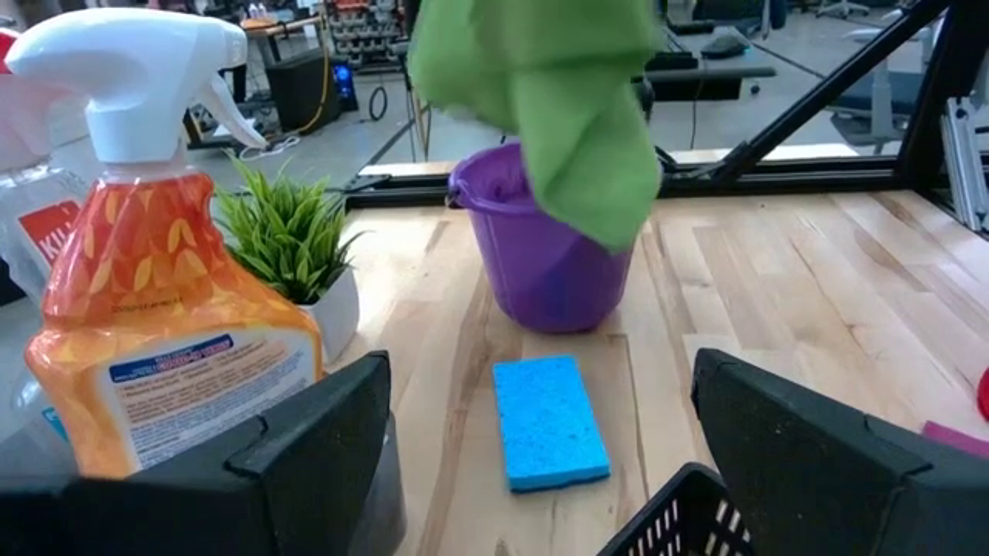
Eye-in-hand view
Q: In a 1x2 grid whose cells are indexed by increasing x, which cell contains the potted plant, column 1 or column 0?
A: Column 0.
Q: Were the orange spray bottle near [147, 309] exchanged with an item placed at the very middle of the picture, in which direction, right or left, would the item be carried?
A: Left.
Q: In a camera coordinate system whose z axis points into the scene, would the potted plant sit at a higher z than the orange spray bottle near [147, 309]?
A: Yes.
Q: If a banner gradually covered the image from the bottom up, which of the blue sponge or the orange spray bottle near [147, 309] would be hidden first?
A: The blue sponge.
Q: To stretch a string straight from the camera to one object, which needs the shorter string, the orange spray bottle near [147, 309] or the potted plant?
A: The orange spray bottle.
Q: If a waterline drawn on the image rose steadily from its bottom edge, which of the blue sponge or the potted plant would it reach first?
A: The blue sponge.
